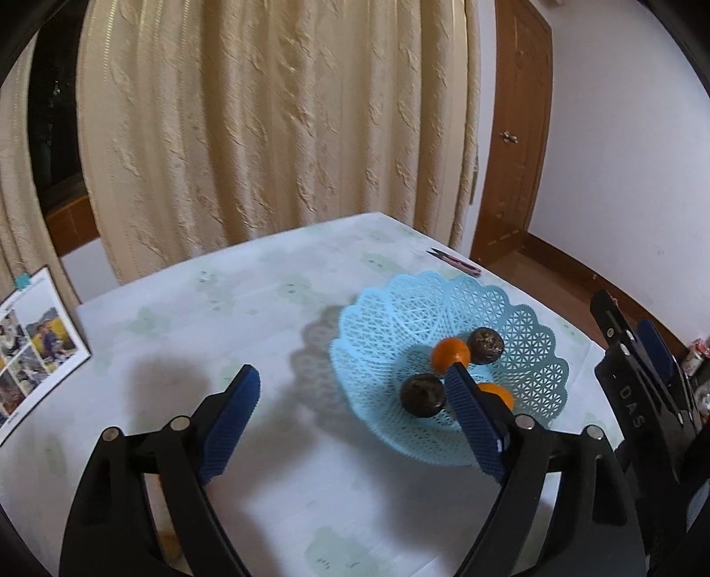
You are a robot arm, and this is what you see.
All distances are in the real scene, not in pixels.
distance point (x=569, y=341) and point (x=502, y=270)
Estimated: 1.796 m.
Going by depth from the camera, is point (x=431, y=203) the nearer one relative to point (x=502, y=270)? (Y/N)
Y
Estimate the distance between the camera and point (x=265, y=199).
It's about 0.671 m away.
What's nearer the camera in this picture, point (x=453, y=268) or point (x=569, y=341)?
Point (x=569, y=341) is closer.
In this photo, does point (x=179, y=433) lie less than 0.1 m from the point the shot was taken from? (Y/N)
Y
What's the z-distance of point (x=542, y=398) from the camera?
Roughly 0.183 m.
